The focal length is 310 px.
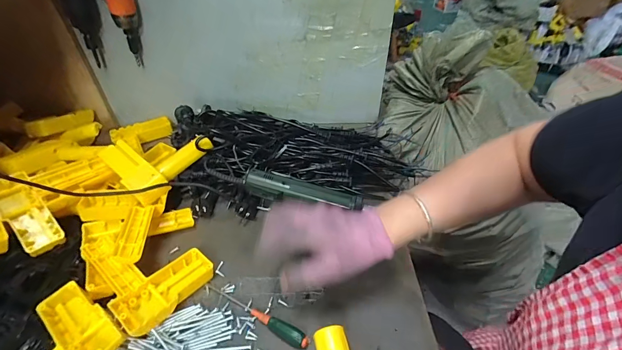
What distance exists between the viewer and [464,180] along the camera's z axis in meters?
0.373

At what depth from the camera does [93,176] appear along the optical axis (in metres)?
0.484

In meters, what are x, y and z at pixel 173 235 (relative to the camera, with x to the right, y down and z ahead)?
(-0.210, 0.091, 0.479)

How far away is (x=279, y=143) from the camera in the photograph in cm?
56.8

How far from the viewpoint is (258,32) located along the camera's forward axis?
59.2 centimetres

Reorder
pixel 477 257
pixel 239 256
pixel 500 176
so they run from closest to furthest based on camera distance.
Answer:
pixel 500 176 < pixel 239 256 < pixel 477 257

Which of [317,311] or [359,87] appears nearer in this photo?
[317,311]

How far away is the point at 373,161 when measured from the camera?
0.585 meters

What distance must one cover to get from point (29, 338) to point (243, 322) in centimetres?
24.4

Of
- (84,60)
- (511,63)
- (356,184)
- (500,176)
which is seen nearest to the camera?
(500,176)

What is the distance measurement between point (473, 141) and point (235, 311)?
530 mm

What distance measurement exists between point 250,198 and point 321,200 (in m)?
0.117

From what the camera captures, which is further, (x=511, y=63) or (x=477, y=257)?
(x=511, y=63)

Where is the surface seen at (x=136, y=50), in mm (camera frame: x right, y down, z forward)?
(-332, -237, 599)

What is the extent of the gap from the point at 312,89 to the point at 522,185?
435mm

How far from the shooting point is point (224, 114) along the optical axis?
0.593m

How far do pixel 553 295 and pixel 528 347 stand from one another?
4.3 cm

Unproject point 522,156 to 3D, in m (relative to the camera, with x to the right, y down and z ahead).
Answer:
(0.242, -0.021, 0.359)

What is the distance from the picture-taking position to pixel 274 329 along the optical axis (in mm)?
370

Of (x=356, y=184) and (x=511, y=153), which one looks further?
(x=356, y=184)

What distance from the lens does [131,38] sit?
0.578 metres

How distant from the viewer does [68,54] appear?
599mm

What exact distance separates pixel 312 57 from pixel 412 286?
1.495 feet
